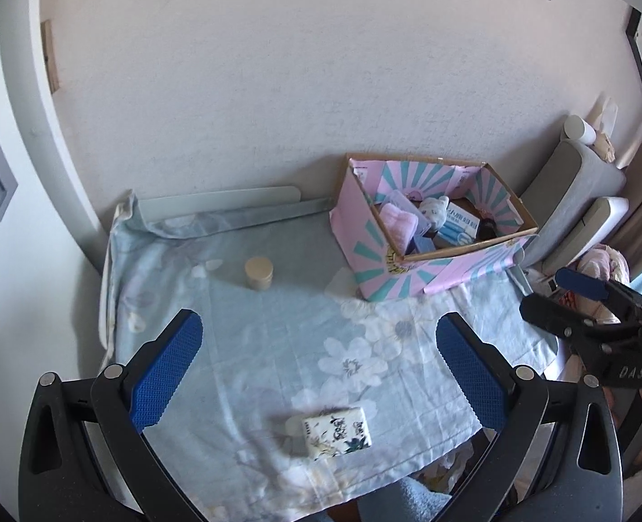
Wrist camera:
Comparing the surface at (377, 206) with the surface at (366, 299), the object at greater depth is the surface at (377, 206).
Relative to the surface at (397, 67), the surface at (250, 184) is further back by 10.1 centimetres.
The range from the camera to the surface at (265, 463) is 23.6 centimetres.
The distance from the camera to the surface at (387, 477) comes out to 24.3 centimetres.
